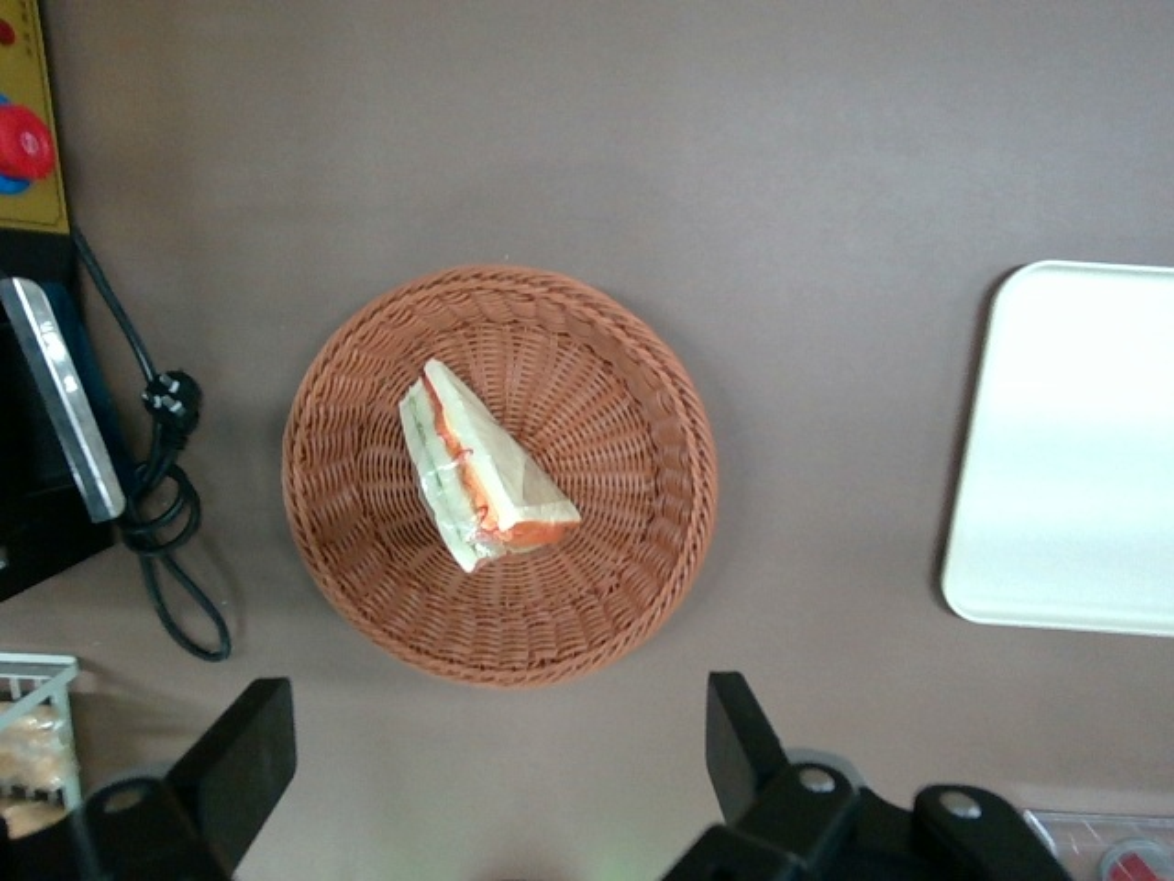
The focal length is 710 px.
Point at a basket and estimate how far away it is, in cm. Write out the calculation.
Location: (608, 608)
Endpoints: (283, 477), (716, 477)
Span in pixels = 716 - 283 = 433 px
Actual span: about 29.0 cm
Distance from the camera = focal length * actual span / span in pixels = 710 * 29.0 / 433 = 47.6 cm
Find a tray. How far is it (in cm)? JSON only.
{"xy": [1081, 459], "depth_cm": 51.0}
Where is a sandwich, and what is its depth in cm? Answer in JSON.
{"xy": [481, 470], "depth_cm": 42.4}
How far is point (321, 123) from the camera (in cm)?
47.8
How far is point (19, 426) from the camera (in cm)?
44.9
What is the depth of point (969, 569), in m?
0.53
